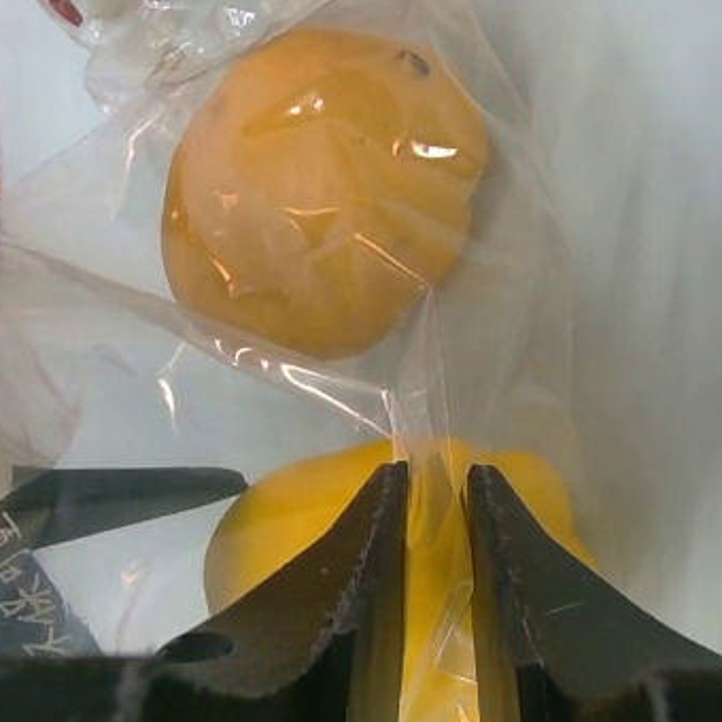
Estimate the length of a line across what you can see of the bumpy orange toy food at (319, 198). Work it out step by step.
Real size ~ 7.3 cm
Edges: (281, 345), (363, 35)
Size in pixels = sqrt((363 - 281)**2 + (345 - 35)**2) = 321 px
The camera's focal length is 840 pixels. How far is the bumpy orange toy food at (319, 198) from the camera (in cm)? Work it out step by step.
Depth = focal length * real size / size in pixels = 840 * 7.3 / 321 = 19.1 cm
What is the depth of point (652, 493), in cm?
20.2
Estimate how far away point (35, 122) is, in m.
0.454
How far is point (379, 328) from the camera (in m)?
0.197
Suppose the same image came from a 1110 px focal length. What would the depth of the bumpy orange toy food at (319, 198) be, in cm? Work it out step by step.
Depth = focal length * real size / size in pixels = 1110 * 7.3 / 321 = 25.2 cm
